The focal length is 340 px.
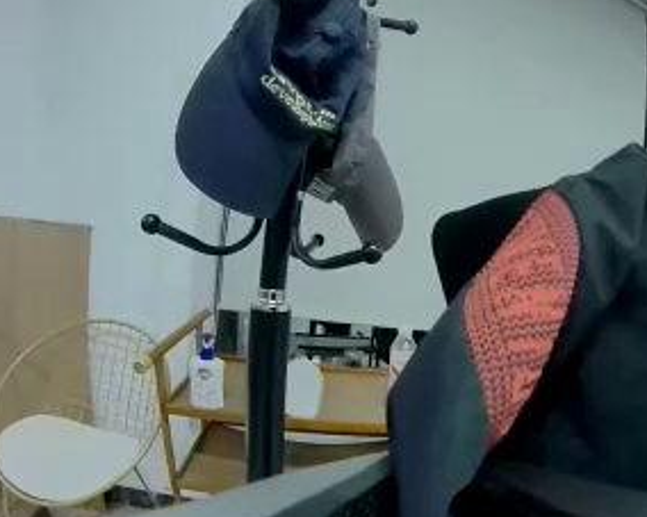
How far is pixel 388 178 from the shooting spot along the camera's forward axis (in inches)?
15.04

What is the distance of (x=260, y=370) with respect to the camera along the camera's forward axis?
1.336 feet

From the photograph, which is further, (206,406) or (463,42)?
(463,42)

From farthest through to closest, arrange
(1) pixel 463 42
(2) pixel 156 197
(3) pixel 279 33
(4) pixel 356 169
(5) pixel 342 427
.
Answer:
(1) pixel 463 42, (2) pixel 156 197, (5) pixel 342 427, (4) pixel 356 169, (3) pixel 279 33

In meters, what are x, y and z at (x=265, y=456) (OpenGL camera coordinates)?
(-0.085, -0.251, -0.413)

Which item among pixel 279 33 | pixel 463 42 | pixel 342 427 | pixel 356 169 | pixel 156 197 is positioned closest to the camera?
pixel 279 33

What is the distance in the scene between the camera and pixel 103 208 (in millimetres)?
1057

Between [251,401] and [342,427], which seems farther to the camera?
[342,427]

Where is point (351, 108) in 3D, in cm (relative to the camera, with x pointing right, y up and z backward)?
(2.6, 16.8, -37.4)

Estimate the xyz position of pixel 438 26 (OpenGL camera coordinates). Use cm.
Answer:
(39.6, 92.2, -116.6)

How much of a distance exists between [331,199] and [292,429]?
1.786 feet

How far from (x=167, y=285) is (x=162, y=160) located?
0.370 m

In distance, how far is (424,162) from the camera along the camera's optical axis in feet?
3.916

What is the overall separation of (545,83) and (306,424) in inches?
59.88

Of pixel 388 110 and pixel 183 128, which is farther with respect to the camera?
pixel 388 110

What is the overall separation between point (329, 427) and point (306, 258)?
1.631ft

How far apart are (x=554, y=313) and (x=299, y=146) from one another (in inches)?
11.18

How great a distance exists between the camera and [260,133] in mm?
288

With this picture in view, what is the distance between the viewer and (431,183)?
1.195 meters

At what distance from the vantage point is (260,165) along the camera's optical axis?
30.0cm

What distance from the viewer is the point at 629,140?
3.776 feet

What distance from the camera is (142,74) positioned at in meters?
1.042

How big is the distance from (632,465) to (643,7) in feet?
7.555
